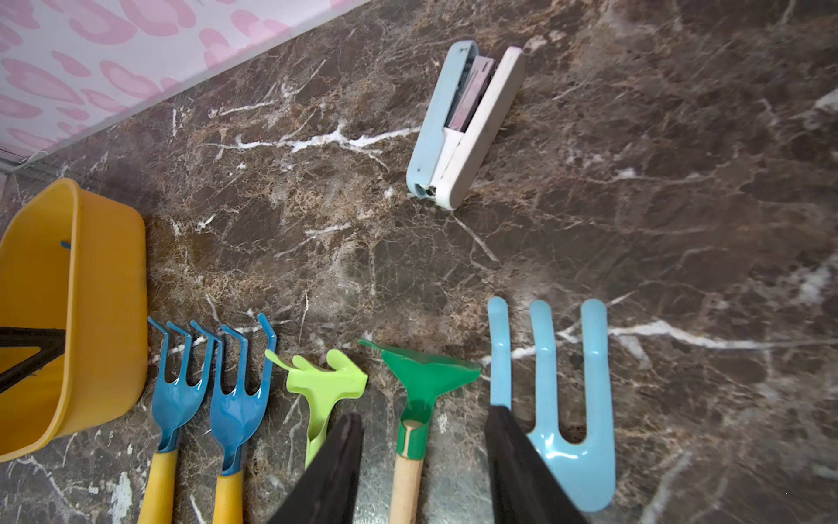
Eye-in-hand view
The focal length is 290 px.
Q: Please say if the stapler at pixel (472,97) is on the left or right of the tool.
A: Right
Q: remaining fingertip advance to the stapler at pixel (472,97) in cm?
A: 16.2 cm
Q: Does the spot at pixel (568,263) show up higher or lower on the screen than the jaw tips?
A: Higher
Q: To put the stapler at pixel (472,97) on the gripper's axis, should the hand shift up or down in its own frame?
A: Up
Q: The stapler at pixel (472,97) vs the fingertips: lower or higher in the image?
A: Higher
